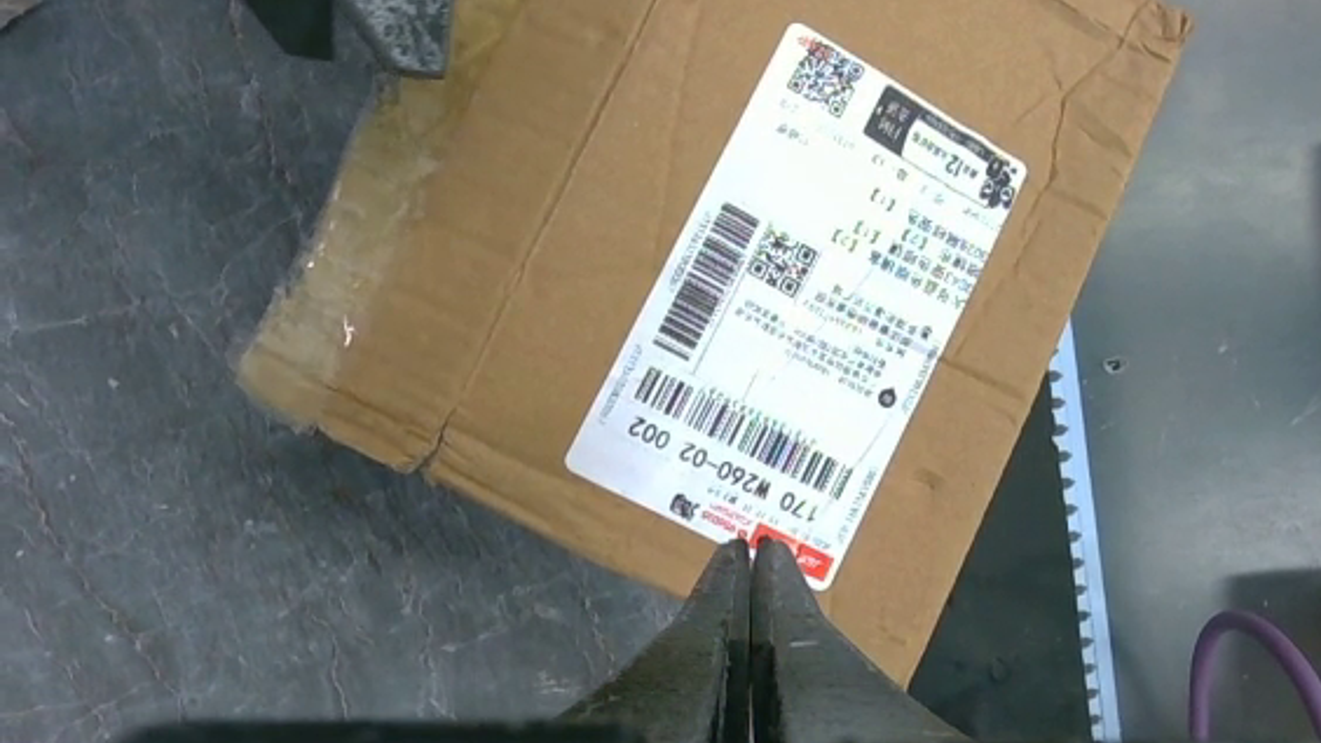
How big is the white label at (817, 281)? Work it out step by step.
Actual size ≈ 12.8 cm
Opposite edges: (693, 531), (911, 95)
Size in the image = sqrt((911 - 693)^2 + (531 - 95)^2) = 487 px
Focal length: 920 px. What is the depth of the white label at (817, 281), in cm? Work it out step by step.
Distance = focal length * actual size / size in the image = 920 * 12.8 / 487 = 24.2 cm
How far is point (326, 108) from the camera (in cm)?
32.2
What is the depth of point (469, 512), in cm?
33.1
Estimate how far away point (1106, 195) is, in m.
0.25
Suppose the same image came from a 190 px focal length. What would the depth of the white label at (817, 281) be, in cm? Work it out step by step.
Distance = focal length * actual size / size in the image = 190 * 12.8 / 487 = 5.0 cm
